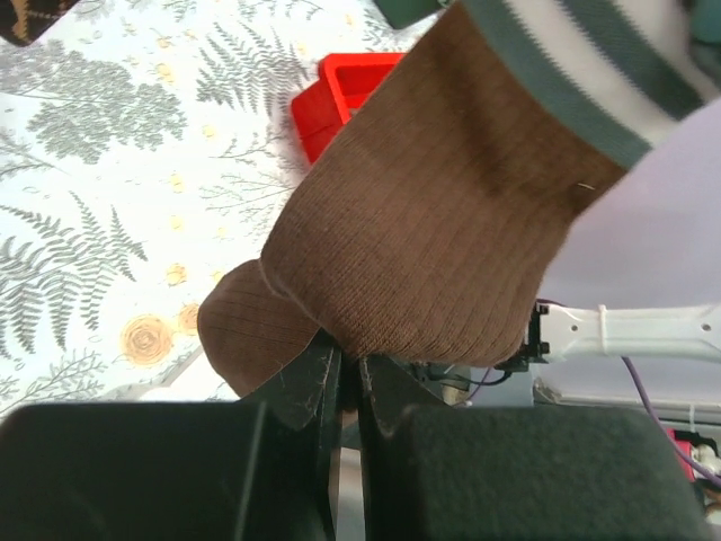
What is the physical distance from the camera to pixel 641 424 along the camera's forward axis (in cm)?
3.3

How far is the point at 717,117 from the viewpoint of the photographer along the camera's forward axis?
1.941ft

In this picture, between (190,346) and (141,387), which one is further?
(190,346)

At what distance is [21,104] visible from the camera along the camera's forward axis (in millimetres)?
296

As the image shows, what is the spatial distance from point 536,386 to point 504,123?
841 millimetres

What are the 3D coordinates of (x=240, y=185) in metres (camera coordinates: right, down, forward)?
(-0.105, -0.084, 0.417)

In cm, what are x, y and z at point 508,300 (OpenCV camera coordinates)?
(4.7, 0.8, 13.3)

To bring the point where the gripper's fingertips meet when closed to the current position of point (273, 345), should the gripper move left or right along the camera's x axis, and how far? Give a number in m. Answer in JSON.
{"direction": "left", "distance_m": 0.023}

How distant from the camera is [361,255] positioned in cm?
11.5

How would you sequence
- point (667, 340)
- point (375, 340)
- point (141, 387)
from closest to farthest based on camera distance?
point (375, 340), point (141, 387), point (667, 340)

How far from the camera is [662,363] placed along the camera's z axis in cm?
72.6

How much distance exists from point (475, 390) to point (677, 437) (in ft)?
2.170

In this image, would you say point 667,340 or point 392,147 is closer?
point 392,147

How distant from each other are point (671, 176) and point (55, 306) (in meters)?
0.774

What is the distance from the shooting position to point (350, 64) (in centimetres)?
43.5

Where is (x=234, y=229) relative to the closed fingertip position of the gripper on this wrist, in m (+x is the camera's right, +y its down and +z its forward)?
(-0.106, -0.060, 0.257)

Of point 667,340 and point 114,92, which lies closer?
point 114,92

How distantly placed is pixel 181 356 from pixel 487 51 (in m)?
0.319

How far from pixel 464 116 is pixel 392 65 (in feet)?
1.353

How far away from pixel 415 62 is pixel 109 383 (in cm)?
30.3

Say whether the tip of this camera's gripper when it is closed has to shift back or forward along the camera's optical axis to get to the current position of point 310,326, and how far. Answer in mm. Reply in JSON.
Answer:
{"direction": "back", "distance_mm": 22}

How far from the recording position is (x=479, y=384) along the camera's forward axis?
2.171ft

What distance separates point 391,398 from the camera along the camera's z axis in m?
0.083

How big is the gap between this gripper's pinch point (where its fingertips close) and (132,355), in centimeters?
24.4

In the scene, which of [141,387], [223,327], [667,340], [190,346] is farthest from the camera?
[667,340]

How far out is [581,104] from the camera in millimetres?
125

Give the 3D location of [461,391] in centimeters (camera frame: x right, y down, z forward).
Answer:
(16.1, 17.2, 64.9)
